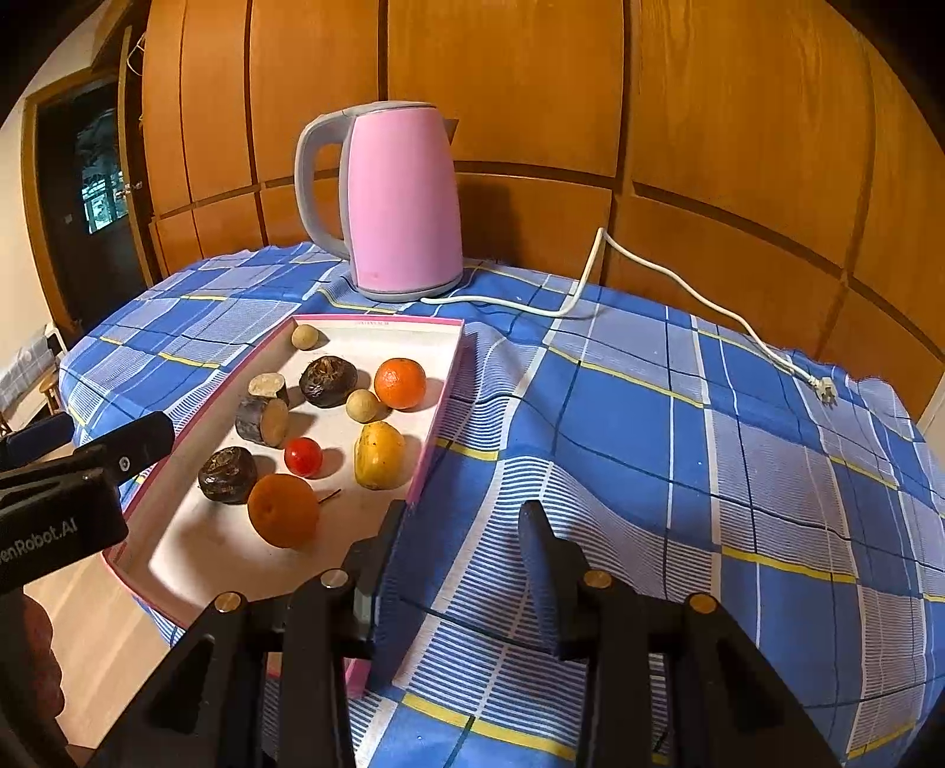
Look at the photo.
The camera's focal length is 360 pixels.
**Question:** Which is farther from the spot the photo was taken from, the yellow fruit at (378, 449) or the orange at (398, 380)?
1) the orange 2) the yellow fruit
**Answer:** 1) the orange

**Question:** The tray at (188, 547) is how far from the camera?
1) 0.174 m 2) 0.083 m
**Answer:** 1) 0.174 m

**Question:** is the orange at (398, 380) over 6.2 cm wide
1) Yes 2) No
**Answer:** 2) No

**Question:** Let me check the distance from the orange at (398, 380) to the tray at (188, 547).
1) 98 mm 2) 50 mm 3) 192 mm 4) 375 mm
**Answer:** 3) 192 mm

